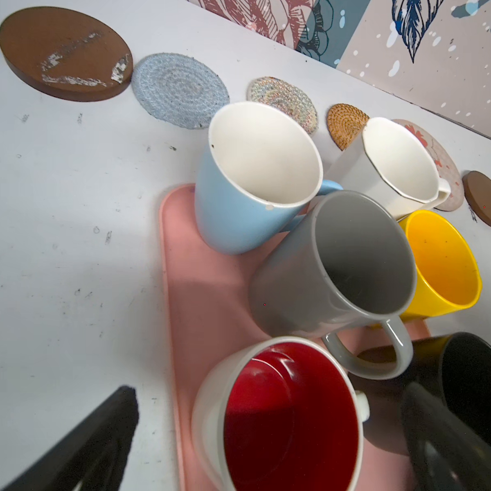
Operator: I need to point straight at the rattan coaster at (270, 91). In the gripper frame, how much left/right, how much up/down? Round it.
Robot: The gripper should go 0.01 meters right and 0.09 meters up.
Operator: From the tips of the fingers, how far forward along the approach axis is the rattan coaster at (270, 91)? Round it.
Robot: About 0.36 meters along the axis.
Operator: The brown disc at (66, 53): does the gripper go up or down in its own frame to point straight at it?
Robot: In the tool frame, the vertical direction toward the brown disc at (66, 53) is up.
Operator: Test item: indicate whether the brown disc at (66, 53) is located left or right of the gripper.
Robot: For the brown disc at (66, 53), it's left.
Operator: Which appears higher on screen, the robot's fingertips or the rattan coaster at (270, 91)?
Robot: In the frame, the rattan coaster at (270, 91) appears higher than the robot's fingertips.
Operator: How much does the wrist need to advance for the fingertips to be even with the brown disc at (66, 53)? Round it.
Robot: 0.26 meters.
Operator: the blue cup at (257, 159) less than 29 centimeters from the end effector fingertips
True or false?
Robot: True
